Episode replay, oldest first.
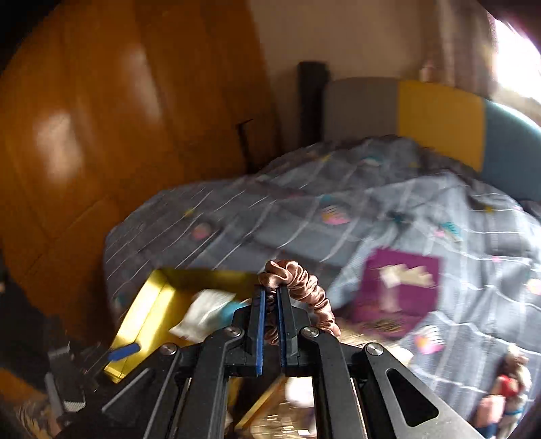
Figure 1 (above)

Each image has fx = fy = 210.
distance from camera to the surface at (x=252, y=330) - 0.08 m.
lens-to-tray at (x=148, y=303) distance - 0.39 m.
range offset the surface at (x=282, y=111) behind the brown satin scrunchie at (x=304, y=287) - 1.15 m.
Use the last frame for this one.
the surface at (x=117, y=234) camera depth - 0.71 m.
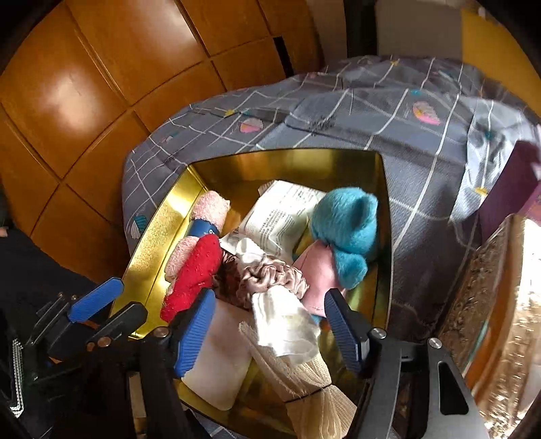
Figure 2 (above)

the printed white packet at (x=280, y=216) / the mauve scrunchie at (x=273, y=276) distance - 0.08 m.
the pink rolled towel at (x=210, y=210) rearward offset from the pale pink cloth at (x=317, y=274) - 0.09 m.
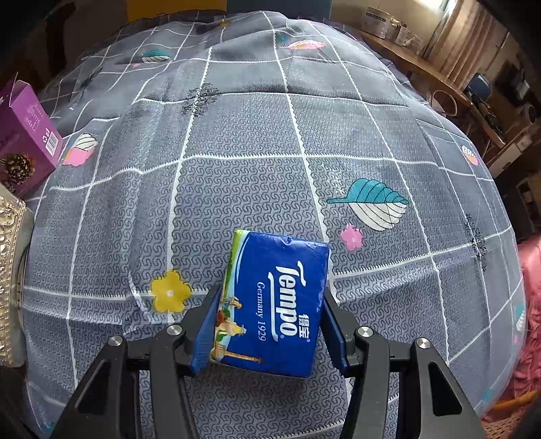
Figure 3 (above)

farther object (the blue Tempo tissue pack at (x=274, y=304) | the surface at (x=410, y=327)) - The surface at (x=410, y=327).
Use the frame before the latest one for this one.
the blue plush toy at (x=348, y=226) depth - 0.14 m.
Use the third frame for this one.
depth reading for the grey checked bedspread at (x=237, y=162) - 0.16 m.
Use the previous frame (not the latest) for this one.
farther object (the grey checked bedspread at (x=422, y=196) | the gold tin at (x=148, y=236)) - The gold tin.
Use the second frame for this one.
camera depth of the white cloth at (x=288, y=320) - 0.11 m.
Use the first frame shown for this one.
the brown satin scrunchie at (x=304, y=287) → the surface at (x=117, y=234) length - 0.89 m.
